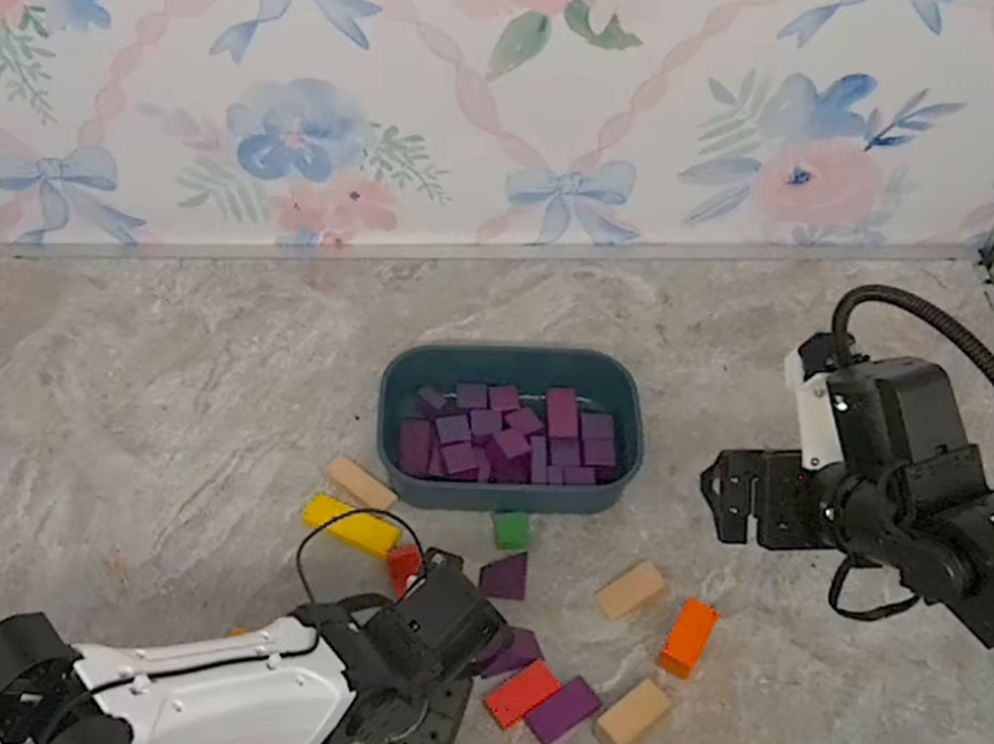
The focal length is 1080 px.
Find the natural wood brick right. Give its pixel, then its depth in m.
(644, 585), 0.965 m
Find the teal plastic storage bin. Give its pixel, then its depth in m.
(507, 429), 1.041 m
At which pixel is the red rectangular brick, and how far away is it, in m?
(507, 702), 0.897 m
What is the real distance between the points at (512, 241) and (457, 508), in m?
0.380
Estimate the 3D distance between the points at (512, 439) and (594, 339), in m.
0.180
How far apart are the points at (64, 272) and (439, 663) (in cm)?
72.1
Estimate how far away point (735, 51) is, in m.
1.070
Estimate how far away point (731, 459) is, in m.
0.743
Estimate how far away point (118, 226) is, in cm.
124.2
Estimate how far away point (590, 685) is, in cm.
91.0
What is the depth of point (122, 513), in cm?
102.2
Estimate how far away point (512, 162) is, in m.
1.174
